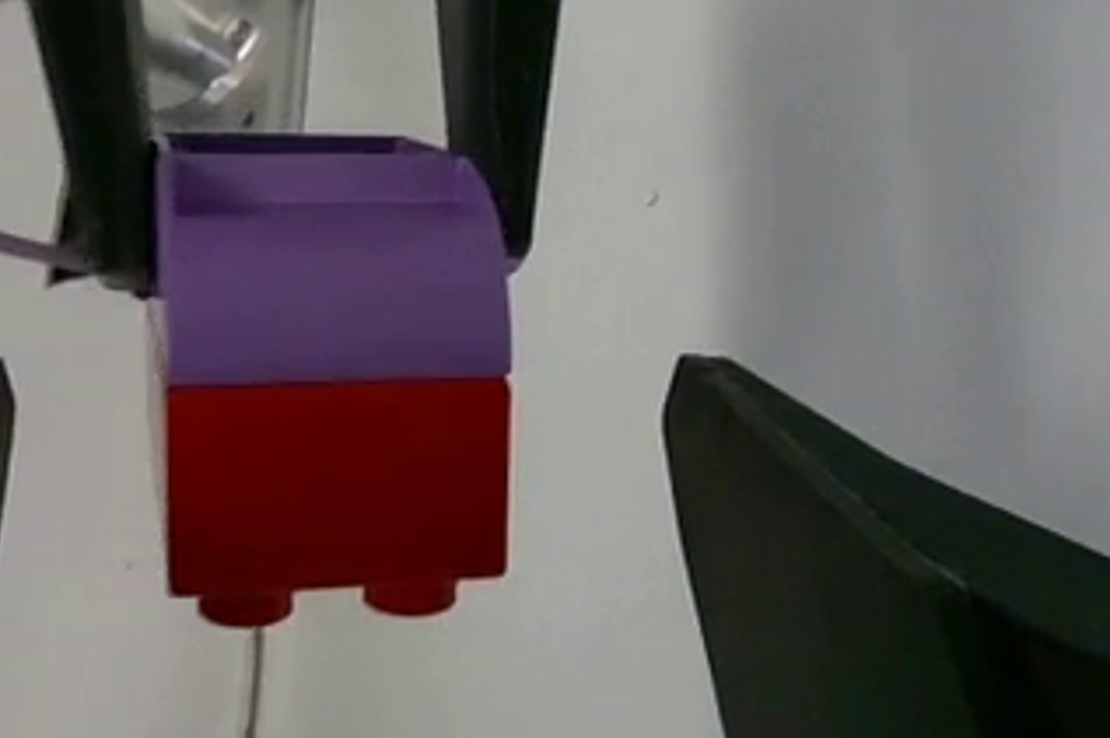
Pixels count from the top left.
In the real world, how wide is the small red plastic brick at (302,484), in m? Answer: Around 0.019 metres, I'd say.
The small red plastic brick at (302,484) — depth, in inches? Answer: Roughly 4.9 inches from the viewpoint.
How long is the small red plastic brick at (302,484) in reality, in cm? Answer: Probably 3.1 centimetres.
